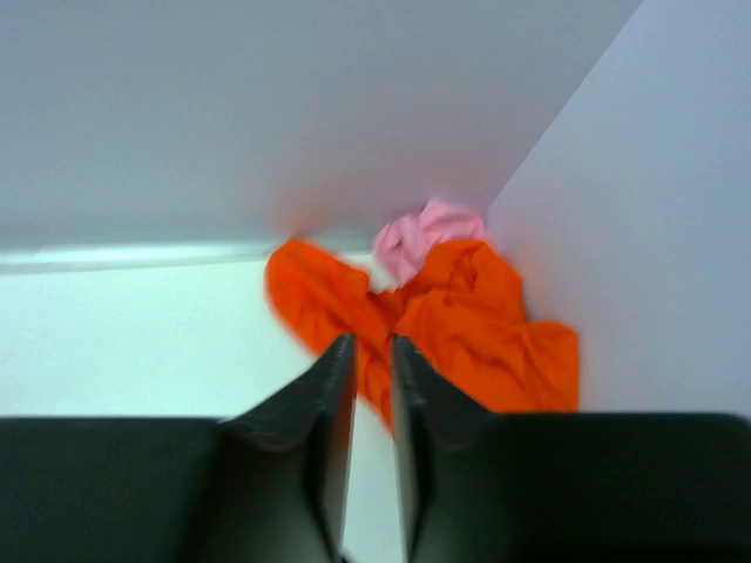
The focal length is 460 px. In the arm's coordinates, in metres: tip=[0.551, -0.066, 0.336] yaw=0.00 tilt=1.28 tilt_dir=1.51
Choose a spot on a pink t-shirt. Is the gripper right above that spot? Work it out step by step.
Pink t-shirt: at (425, 233)
Where the gripper would land: (311, 437)
Offset right in the image: about 0.111 m
Offset up in the image: about 0.210 m
Image right, in the arm's axes = (cos(yaw), sin(yaw)) = (cos(0.00), sin(0.00)) = (1.000, 0.000)
Image up, in the arm's axes = (-sin(yaw), cos(yaw)) = (0.000, 1.000)
Move = offset right * image right + offset up * image up = 0.111 * (1.000, 0.000) + 0.210 * (0.000, 1.000) = (0.111, 0.210) m
Target = tip + move = (0.551, -0.066) + (0.111, 0.210) = (0.662, 0.144) m
Length of the move = sqrt(0.111^2 + 0.210^2) = 0.238 m
Lined up (within 0.02 m)? 0.238 >= 0.02, so no
